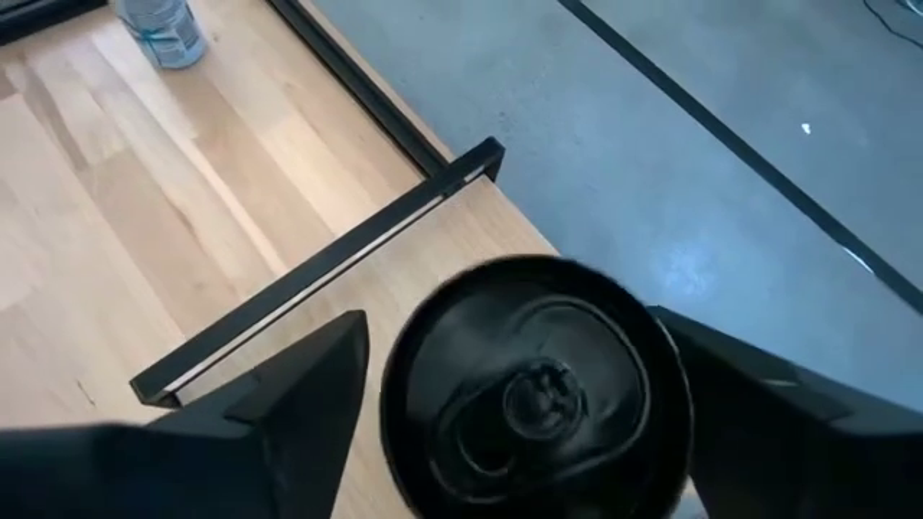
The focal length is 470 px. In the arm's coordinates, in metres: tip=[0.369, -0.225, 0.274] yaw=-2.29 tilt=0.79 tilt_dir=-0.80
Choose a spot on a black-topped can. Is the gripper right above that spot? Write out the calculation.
Black-topped can: pixel (537, 389)
Going straight down, the gripper lands at: (506, 340)
Offset right in the picture ≈ 0.001 m
Offset up in the picture ≈ -0.015 m
Picture right, in the arm's axes = (cos(yaw), sin(yaw)) = (cos(-2.29), sin(-2.29)) = (-0.659, -0.752)
Picture up, in the arm's axes = (-sin(yaw), cos(yaw)) = (0.752, -0.659)
Move = offset right × picture right + offset up × picture up = 0.001 × (-0.659, -0.752) + (-0.015) × (0.752, -0.659) = (-0.012, 0.009) m
Target = tip + move = (0.369, -0.225) + (-0.012, 0.009) = (0.357, -0.216) m
Length of the move = √((-0.012)² + 0.009²) = 0.015 m
Lined up (within 0.02 m)? 0.015 < 0.02, so yes
